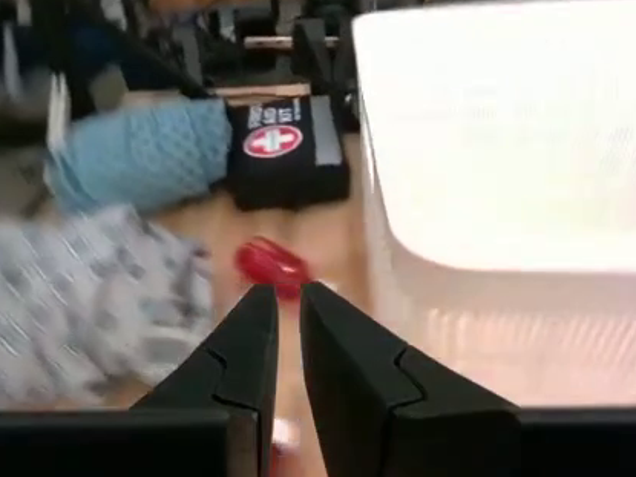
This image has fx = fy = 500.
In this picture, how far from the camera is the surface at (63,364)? About 32.8 cm.
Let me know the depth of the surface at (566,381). About 20.1 cm.
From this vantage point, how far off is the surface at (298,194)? About 55.0 cm.
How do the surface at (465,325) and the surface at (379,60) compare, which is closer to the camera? The surface at (465,325).
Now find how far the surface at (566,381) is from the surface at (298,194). About 38.1 cm.
